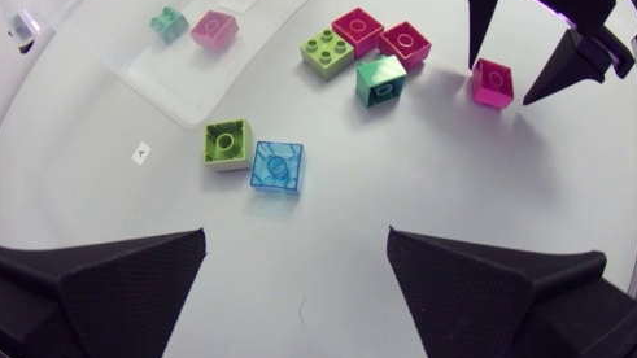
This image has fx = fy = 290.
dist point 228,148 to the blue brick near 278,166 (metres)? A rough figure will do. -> About 0.04 metres
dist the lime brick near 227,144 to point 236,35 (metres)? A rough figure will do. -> About 0.12 metres
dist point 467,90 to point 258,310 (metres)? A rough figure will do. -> About 0.24 metres
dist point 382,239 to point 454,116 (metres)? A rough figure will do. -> About 0.11 metres
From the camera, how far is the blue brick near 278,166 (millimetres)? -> About 194 millimetres
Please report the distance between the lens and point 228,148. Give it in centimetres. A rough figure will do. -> About 20 centimetres
